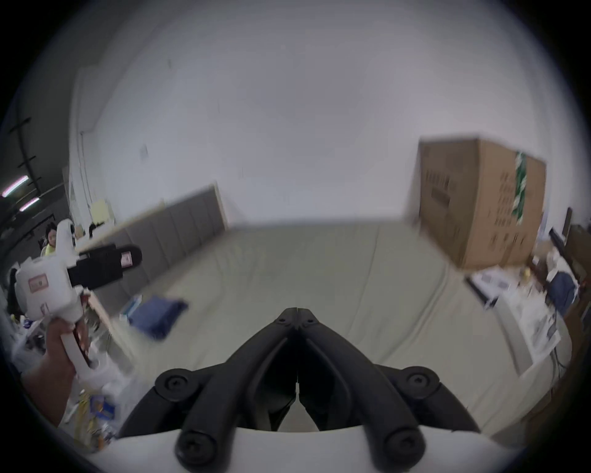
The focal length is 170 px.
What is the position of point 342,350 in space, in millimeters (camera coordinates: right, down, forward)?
(20, 48, 63)

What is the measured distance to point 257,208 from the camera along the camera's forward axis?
133.5 centimetres

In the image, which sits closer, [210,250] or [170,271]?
[170,271]

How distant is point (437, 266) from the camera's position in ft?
1.78

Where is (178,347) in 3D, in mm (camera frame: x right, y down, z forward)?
(-369, 348, 399)

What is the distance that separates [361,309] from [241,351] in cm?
48.9

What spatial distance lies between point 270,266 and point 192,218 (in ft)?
2.38

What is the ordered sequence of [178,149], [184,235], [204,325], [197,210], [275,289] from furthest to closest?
1. [178,149]
2. [197,210]
3. [184,235]
4. [275,289]
5. [204,325]

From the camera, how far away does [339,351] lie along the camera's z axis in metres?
0.06

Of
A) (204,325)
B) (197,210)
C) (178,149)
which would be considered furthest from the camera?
(178,149)

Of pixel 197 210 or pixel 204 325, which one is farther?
pixel 197 210

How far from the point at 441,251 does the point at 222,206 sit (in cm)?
154.4

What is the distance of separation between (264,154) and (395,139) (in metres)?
0.87

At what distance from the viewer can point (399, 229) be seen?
0.87 meters

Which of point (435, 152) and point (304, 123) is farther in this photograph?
point (304, 123)

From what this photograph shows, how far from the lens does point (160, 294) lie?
0.65 metres

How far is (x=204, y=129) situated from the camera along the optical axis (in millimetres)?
1137

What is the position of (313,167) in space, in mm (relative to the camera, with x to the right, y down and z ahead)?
(116, -454, 1078)

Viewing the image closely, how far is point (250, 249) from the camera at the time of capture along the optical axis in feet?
3.10

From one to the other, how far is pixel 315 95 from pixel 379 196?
76.9 centimetres

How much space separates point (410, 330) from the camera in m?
0.36

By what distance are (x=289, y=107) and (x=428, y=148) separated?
2.884ft

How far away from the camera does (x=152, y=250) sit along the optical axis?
779 millimetres
